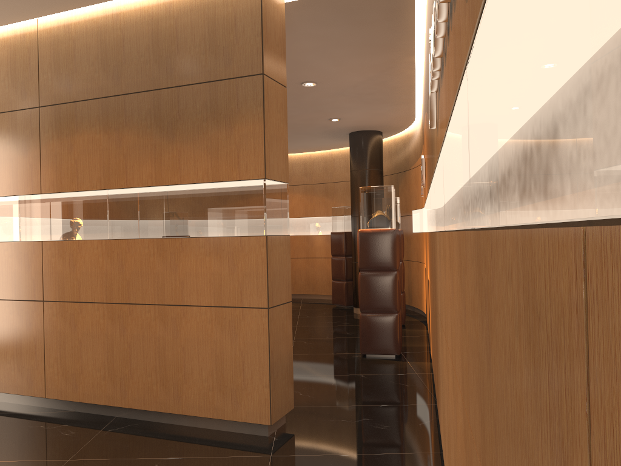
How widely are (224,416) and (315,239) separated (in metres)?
8.31

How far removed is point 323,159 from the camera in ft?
39.4

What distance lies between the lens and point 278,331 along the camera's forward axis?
156 inches

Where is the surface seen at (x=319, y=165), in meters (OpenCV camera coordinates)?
(0.20, -1.50, 12.08)

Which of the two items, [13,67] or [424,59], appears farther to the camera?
[424,59]

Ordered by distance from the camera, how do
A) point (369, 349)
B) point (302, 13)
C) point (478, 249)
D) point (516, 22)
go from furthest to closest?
point (369, 349)
point (302, 13)
point (478, 249)
point (516, 22)

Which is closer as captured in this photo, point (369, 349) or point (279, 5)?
point (279, 5)

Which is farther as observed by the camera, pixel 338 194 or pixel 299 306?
pixel 338 194

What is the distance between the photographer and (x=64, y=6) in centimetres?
429

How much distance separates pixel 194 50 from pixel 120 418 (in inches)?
116

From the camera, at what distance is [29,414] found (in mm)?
4511

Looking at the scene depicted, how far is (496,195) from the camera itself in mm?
887

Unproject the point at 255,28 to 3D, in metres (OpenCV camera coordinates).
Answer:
(-0.39, -1.46, 3.84)

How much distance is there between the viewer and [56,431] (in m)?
4.08

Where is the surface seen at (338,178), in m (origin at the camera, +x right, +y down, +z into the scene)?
(0.61, -1.19, 11.81)

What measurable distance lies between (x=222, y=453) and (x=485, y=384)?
2948mm

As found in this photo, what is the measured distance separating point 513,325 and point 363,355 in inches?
231

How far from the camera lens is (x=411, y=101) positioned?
7.61 meters

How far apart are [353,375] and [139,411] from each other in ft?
7.09

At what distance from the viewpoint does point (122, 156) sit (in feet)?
14.1

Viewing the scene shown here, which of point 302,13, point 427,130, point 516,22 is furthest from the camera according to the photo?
point 427,130

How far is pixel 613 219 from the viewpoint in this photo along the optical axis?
1.19 feet

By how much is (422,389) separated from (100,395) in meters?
2.81
